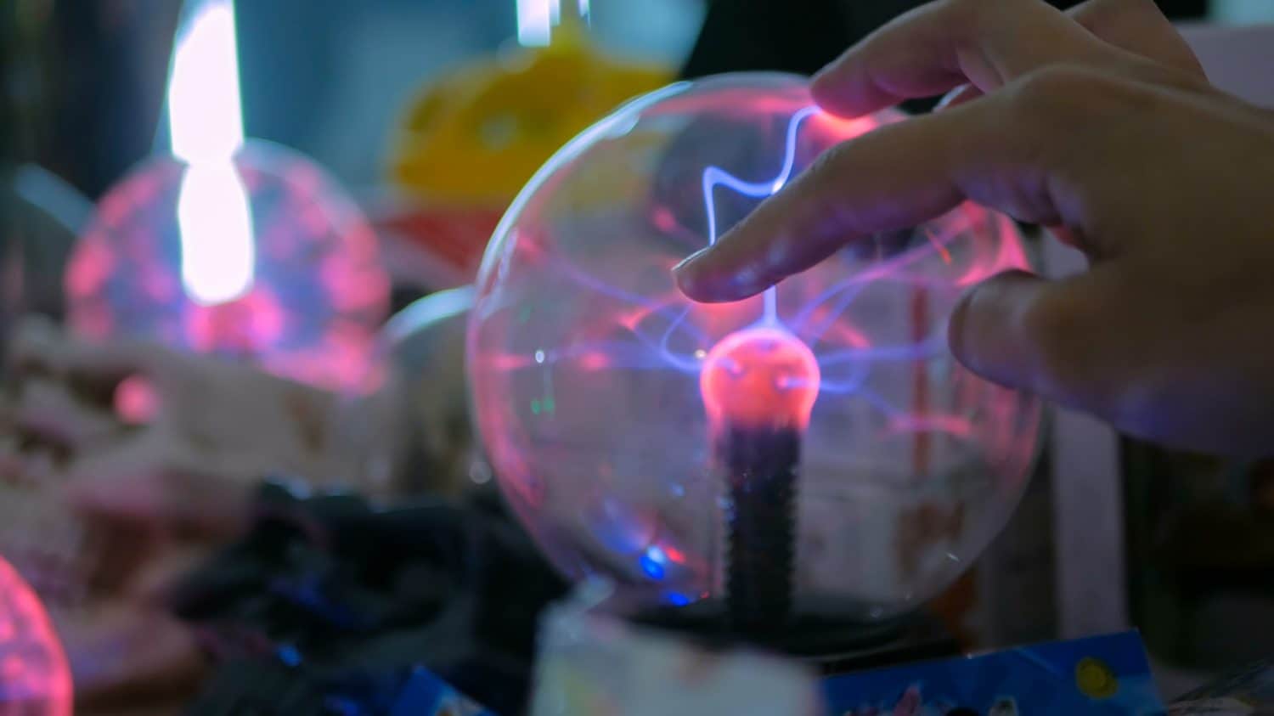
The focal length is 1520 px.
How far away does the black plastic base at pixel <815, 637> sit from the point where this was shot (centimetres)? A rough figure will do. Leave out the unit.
34
